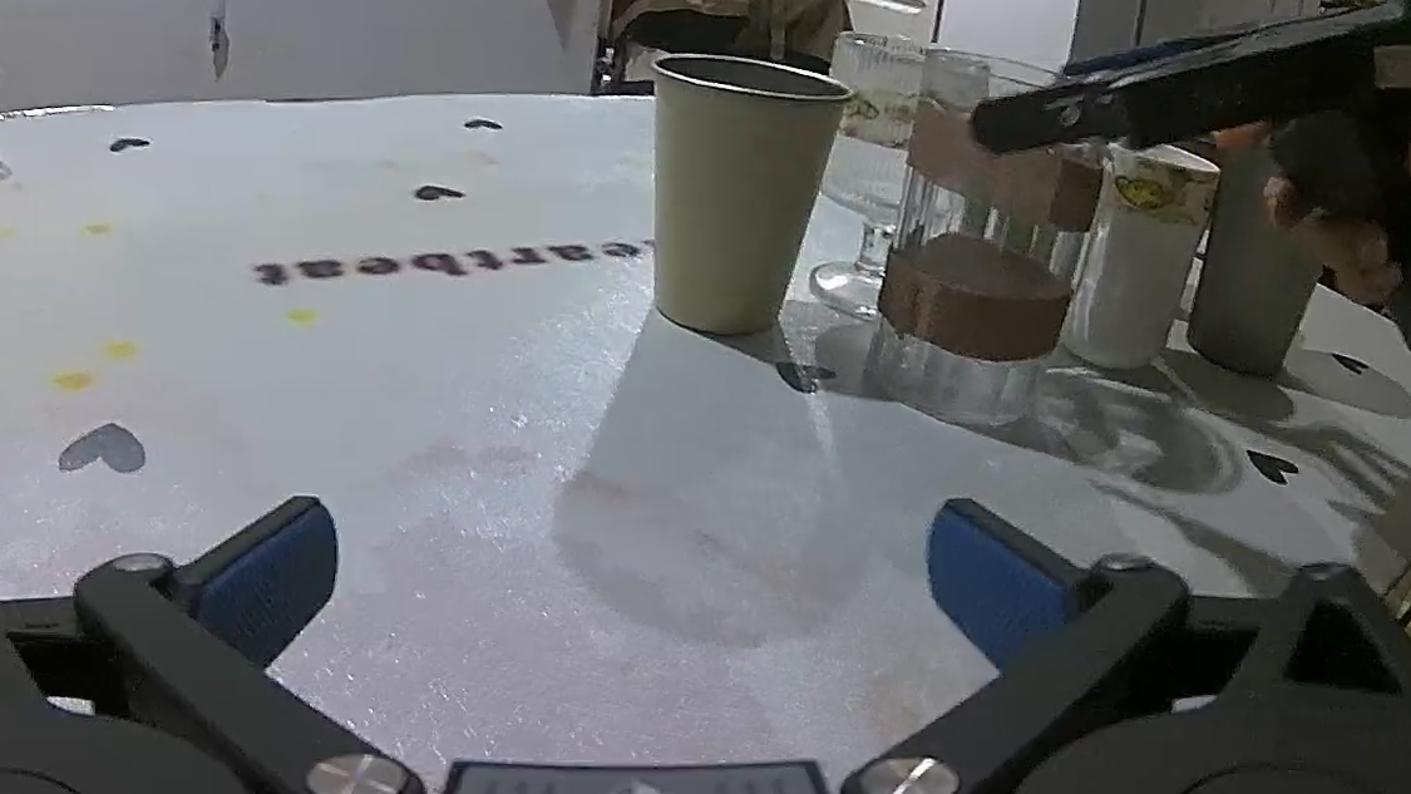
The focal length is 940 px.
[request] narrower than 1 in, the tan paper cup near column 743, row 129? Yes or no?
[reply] No.
